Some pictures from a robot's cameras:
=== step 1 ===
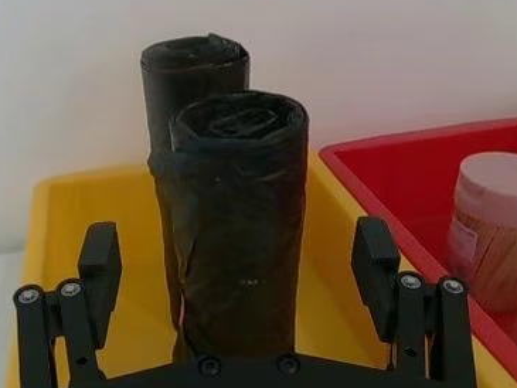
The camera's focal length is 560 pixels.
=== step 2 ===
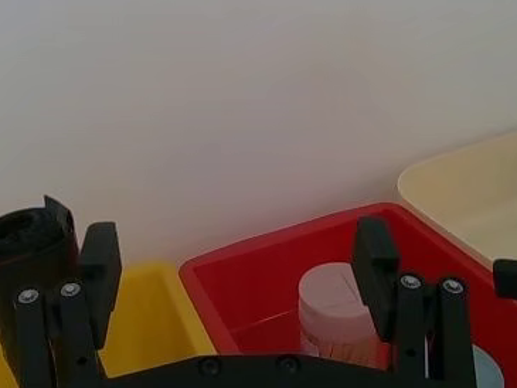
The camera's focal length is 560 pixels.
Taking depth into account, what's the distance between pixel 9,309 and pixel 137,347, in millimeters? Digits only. 161
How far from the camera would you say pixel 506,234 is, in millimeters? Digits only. 517
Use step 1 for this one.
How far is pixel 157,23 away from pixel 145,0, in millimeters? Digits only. 16
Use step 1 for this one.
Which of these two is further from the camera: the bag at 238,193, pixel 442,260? pixel 442,260
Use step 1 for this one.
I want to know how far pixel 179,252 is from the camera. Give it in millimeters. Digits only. 198
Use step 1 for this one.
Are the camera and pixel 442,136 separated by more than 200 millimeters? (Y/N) Y.
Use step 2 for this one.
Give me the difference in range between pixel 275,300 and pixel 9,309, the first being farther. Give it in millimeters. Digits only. 177
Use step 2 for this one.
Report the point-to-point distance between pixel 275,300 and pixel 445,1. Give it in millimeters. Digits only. 265
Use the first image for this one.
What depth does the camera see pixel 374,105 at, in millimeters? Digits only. 413
